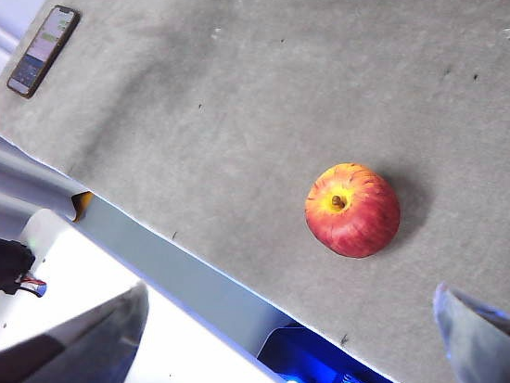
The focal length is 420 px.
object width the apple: 0.073 m
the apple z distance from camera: 0.300 m
